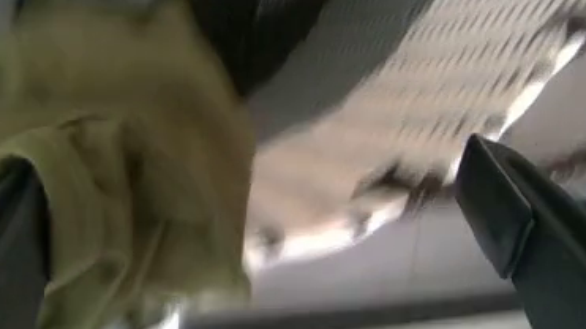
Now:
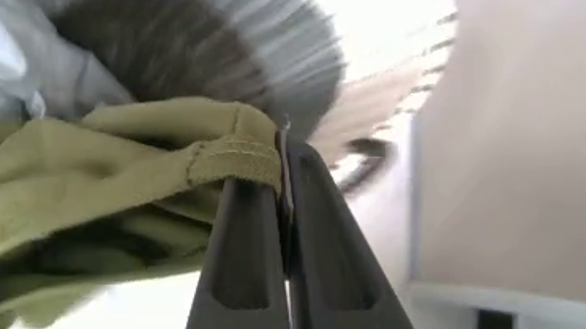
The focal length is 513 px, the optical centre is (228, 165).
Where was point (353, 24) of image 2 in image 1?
out of view
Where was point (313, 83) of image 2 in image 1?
out of view
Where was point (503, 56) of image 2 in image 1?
out of view
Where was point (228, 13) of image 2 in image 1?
out of view
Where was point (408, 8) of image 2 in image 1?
out of view
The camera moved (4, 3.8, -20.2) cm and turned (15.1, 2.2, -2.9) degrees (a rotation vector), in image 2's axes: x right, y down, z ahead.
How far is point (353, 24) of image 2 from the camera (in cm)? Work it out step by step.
In image 1: out of view, so can't triangulate
Depth by eye ≈ 63.7 cm
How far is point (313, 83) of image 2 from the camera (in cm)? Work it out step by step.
In image 1: out of view, so can't triangulate
Depth by eye ≈ 70.2 cm
